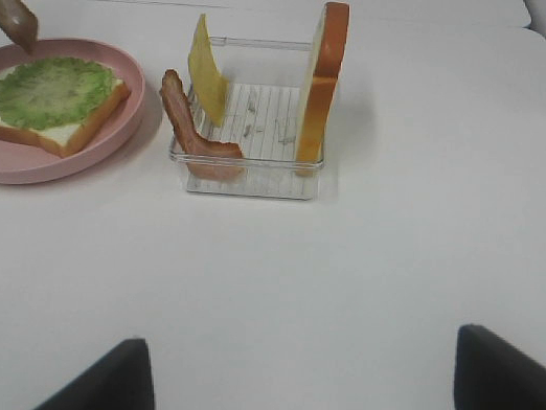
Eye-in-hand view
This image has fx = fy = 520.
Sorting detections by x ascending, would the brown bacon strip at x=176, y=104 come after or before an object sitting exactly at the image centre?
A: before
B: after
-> A
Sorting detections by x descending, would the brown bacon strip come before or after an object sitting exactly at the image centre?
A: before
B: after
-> B
